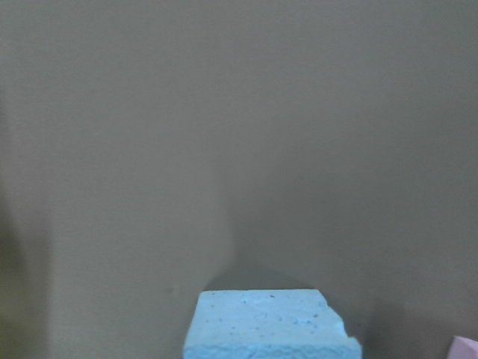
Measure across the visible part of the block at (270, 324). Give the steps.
Actual size ≈ 5.9 cm
Edge pixels: (191, 324), (343, 324)
Size in pixels = 343 - 191 = 152 px
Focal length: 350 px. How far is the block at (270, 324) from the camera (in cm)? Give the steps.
Depth = focal length * actual size / size in pixels = 350 * 5.9 / 152 = 13.6 cm
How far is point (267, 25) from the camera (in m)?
0.178
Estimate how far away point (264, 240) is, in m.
0.177
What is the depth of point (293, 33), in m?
0.178
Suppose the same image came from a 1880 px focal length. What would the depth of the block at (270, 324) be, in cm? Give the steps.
Depth = focal length * actual size / size in pixels = 1880 * 5.9 / 152 = 73.0 cm
